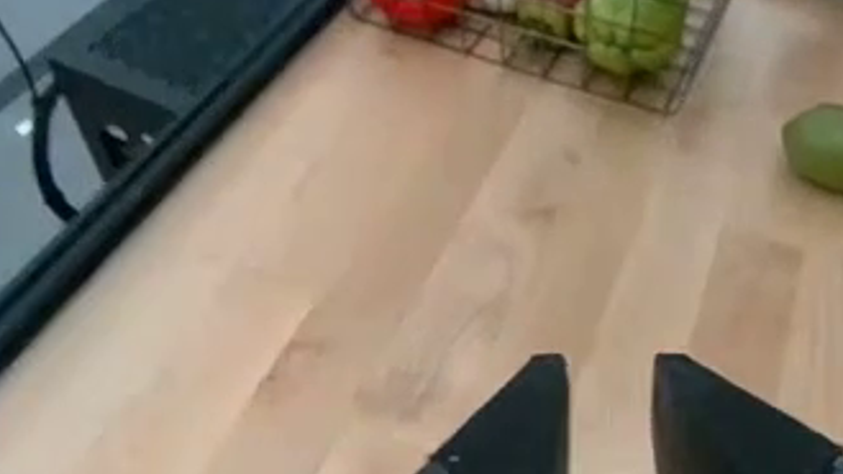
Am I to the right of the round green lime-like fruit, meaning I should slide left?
no
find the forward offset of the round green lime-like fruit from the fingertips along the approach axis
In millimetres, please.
around 392 millimeters
